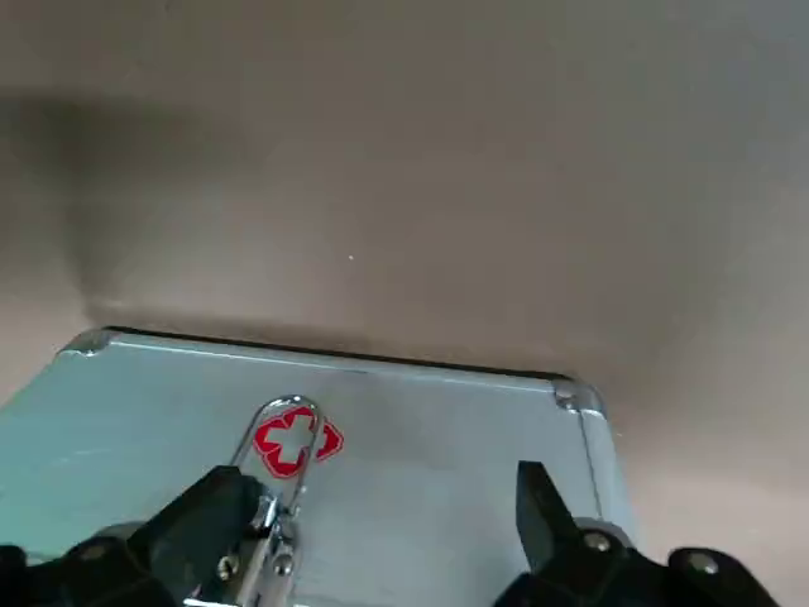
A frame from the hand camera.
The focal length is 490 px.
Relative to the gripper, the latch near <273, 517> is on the left.
